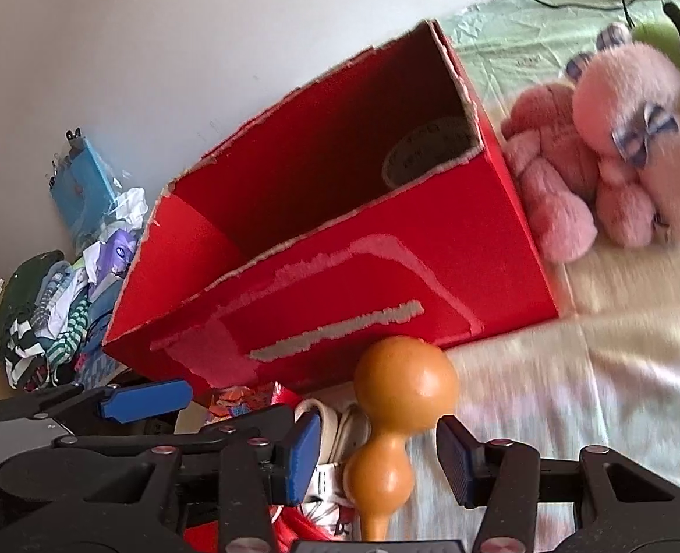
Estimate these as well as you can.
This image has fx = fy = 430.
Am I right that the spot at (664, 192) is closer to the camera than the spot at (252, 124), or not? Return a boolean.
Answer: true
Guess how far the spot at (576, 348) is from the lens.
Answer: 21.7 cm
Distance from camera to the spot at (588, 483): does it exceed 9 cm? Return a boolean.
Answer: false
Estimate how far from the lens the spot at (487, 451) is.
Answer: 9.1 cm
Find the distance between the spot at (576, 348) and the spot at (638, 359).
Answer: 3.8 cm
What is the true 3D distance from the spot at (487, 451) to the spot at (591, 468)?
Answer: 2.7 cm
In this picture, how far from the camera is the spot at (591, 468)?
Answer: 6.9 cm
Distance, the spot at (588, 483) to the spot at (252, 124)?
Answer: 36.1 cm
